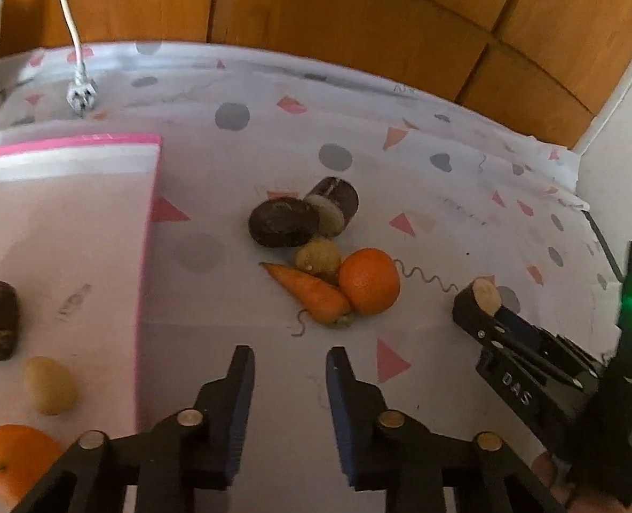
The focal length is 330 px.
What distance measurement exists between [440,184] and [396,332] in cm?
19.1

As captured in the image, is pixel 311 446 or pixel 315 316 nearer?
pixel 311 446

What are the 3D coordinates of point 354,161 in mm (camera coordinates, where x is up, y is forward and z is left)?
(87, 292, -36)

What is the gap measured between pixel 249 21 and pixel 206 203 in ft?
0.91

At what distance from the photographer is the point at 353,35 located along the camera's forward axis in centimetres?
35.8

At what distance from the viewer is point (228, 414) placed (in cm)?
7.8

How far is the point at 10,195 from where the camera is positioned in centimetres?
15.6

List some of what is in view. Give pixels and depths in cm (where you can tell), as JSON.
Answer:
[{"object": "carrot", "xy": [309, 294], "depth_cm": 18.0}, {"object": "small yellowish fruit", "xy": [317, 257], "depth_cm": 19.0}, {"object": "pink-rimmed tray", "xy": [141, 239]}, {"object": "small yellow fruit", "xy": [50, 385], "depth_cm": 9.5}, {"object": "orange", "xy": [369, 288], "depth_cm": 18.0}]

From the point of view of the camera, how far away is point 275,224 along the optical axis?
194 mm

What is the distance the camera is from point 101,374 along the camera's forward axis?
0.401 feet

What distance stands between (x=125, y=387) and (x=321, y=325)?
11.0 cm

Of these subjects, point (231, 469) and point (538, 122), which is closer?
point (231, 469)

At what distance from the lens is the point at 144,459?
5.6cm

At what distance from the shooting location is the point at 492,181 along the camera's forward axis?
36.8 centimetres

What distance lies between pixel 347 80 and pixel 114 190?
1.088 ft

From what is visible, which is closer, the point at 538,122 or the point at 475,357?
the point at 475,357

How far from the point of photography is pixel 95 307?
0.459 ft

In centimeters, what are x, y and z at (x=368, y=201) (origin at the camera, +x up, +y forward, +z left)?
(4.6, 26.8, -4.3)
